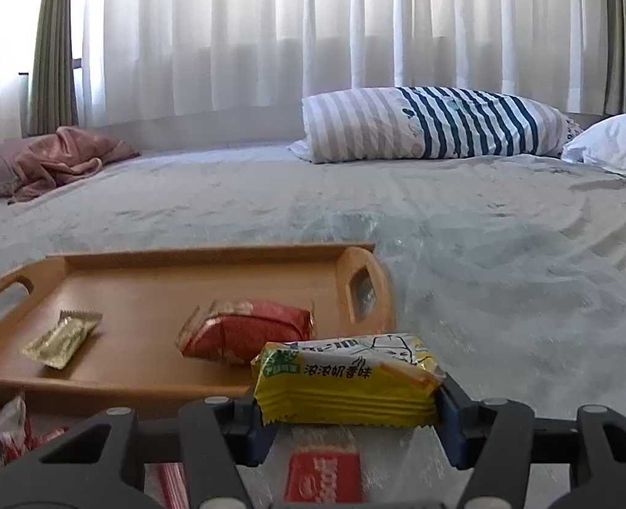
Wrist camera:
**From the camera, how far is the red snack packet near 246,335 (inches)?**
10.8 in

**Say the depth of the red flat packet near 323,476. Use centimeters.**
19.6 cm

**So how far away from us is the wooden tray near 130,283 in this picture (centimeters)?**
43.1 cm

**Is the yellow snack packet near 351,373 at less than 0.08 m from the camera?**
no

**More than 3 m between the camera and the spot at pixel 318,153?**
no

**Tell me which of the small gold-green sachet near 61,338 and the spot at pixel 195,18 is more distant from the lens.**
the spot at pixel 195,18

